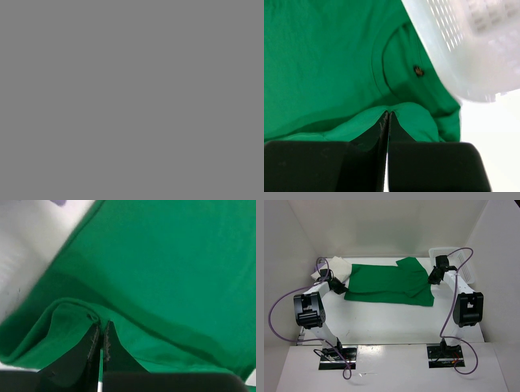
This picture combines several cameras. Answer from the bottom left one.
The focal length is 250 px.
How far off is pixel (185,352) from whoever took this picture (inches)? 13.5 inches.
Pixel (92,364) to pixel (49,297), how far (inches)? 4.0 inches.
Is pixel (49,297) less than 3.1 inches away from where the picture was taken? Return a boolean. False
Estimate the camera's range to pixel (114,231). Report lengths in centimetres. 18.2 centimetres.
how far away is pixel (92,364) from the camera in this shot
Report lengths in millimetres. 85 millimetres.
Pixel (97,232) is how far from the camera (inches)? 6.8 inches.
